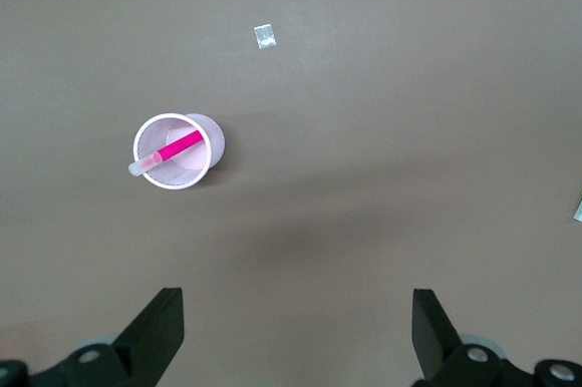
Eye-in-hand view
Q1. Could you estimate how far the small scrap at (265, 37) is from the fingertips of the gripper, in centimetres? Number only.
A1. 43.2

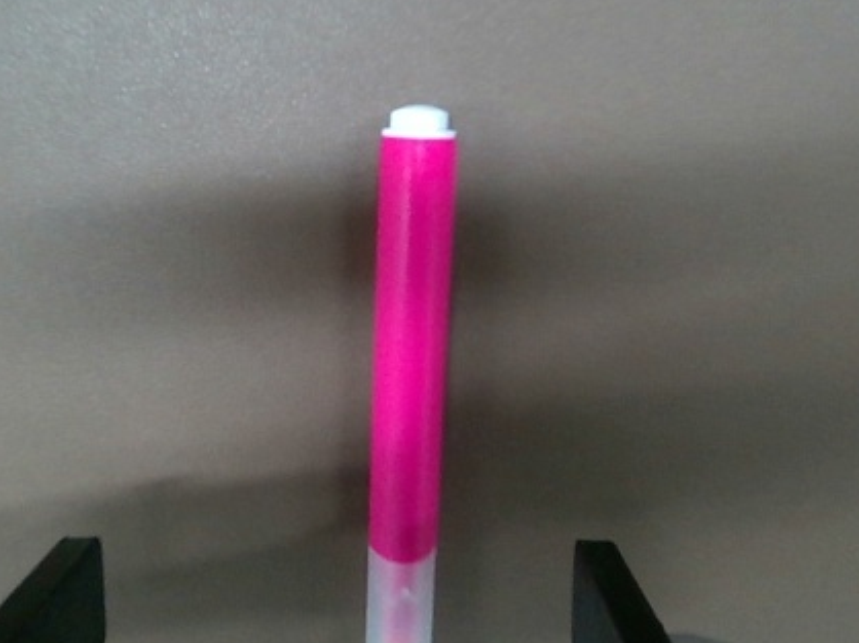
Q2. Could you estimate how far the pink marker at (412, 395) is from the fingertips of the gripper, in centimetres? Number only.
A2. 3.8

